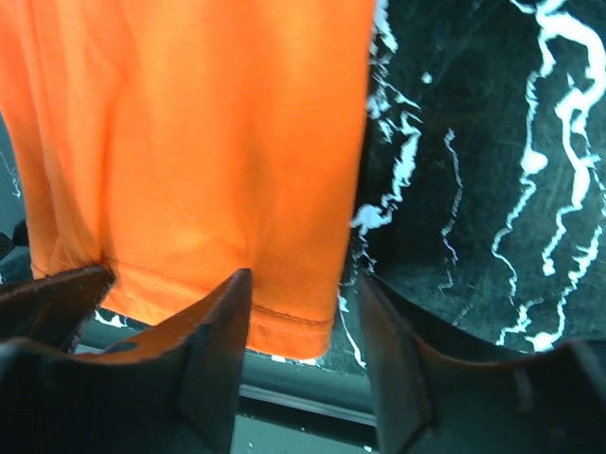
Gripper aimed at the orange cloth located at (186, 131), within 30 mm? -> no
